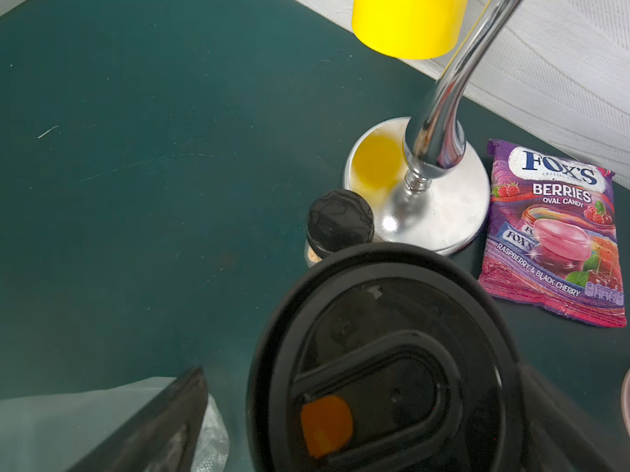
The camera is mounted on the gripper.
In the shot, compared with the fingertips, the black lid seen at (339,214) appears higher.
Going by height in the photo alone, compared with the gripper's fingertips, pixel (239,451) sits lower.
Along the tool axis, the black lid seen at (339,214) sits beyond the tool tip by 0.11 metres.
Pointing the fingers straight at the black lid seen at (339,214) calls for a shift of 0.01 metres left and 0.00 metres up.
